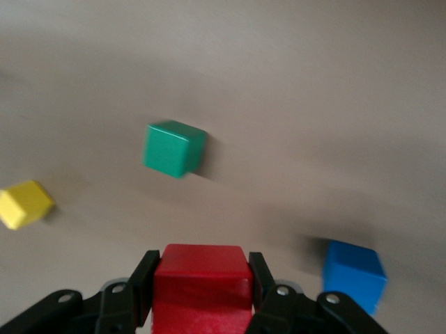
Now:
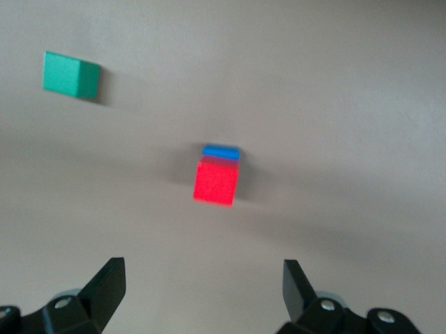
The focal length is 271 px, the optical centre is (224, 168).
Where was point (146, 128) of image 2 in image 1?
[254, 209]
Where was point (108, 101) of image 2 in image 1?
[211, 173]
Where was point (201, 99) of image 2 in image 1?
[332, 185]
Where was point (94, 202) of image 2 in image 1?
hidden
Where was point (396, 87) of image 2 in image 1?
out of view
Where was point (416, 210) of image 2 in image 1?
out of view
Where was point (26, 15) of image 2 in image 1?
[130, 72]
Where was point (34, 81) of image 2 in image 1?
[132, 142]
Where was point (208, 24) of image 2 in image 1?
[358, 89]
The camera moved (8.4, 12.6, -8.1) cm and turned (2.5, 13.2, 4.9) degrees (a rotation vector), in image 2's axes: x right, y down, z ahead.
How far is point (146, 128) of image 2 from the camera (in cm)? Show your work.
Same point in image 1: (254, 209)
Lens distortion: small
With the camera's turn undone = (254, 209) rotated by (-2.5, -13.2, -4.9) degrees = (195, 221)
Shift in y = 221 − 128 = 93 px
Pixels from centre = 221 − 168 = 53 px
Depth = (focal length × move down − pixels from centre × move ahead) / shift = (271 × 12.6 − 53 × (-8.1)) / 93 = (3414.6 − (-429.3)) / 93 = 3843.9 / 93 = 41.3 cm
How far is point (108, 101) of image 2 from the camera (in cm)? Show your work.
Same point in image 1: (211, 173)
Lens distortion: small
With the camera's turn undone = (211, 173) rotated by (-2.5, -13.2, -4.9) degrees = (148, 189)
Shift in y = 189 − 101 = 88 px
Pixels from centre = 189 − 168 = 21 px
Depth = (focal length × move down − pixels from centre × move ahead) / shift = (271 × 12.6 − 21 × (-8.1)) / 88 = (3414.6 − (-170.1)) / 88 = 3584.7 / 88 = 40.7 cm
